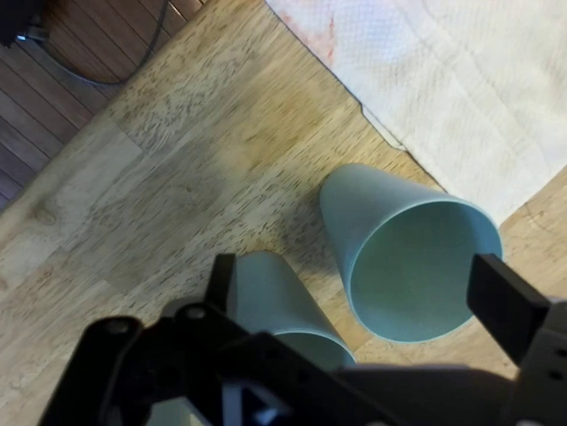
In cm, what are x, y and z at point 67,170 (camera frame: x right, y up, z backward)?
(-15.4, 3.1, -30.6)

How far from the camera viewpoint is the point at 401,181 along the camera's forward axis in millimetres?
267

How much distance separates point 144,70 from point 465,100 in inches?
9.35

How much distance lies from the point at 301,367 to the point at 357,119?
26.7 cm

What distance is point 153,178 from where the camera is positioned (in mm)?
318

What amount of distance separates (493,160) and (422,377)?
0.31 metres

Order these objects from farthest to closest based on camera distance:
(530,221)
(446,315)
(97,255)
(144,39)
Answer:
(144,39)
(530,221)
(97,255)
(446,315)

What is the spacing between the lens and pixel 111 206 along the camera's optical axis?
32.1 cm

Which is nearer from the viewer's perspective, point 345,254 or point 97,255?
point 345,254

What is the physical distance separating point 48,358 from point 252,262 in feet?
0.64

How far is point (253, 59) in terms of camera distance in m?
0.30

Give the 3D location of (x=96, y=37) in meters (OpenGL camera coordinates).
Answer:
(-0.474, 0.444, -1.090)

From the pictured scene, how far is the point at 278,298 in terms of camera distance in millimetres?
274

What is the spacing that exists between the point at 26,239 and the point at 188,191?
0.12m

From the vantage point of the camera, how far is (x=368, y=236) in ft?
0.71

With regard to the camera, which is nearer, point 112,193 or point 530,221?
point 112,193

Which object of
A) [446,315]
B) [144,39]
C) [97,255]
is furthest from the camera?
[144,39]

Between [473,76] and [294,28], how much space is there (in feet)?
0.46

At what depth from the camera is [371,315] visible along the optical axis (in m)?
0.26

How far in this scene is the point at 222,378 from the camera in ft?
0.31

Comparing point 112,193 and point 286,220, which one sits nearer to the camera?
point 112,193

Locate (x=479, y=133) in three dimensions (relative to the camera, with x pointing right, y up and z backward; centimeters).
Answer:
(15.5, 6.3, -34.8)

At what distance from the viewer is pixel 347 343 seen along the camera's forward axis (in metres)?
0.41
